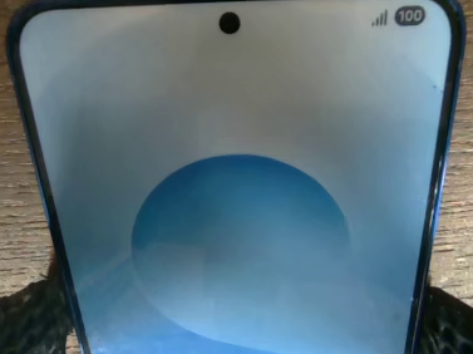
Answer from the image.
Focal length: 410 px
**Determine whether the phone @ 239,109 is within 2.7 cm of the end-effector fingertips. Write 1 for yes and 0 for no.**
0

